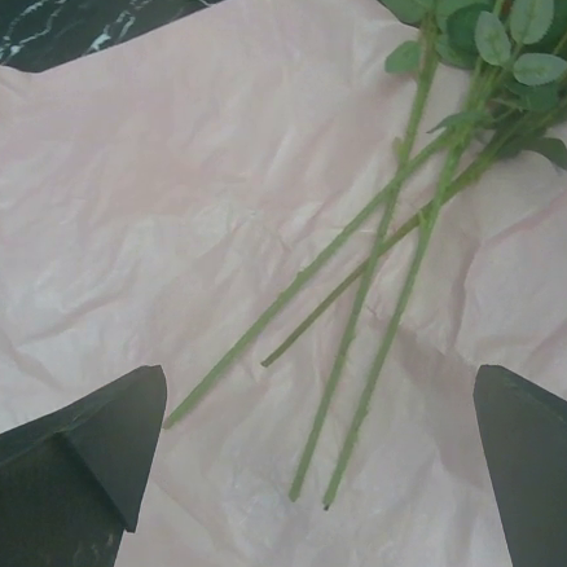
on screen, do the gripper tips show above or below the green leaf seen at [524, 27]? below
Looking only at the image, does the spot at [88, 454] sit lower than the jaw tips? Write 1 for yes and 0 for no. 1
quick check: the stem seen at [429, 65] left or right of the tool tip right
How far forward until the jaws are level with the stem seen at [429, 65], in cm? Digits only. 26.3
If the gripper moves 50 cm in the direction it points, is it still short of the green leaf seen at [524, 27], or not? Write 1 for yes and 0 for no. 0
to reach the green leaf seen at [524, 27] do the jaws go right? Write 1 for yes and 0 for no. 1
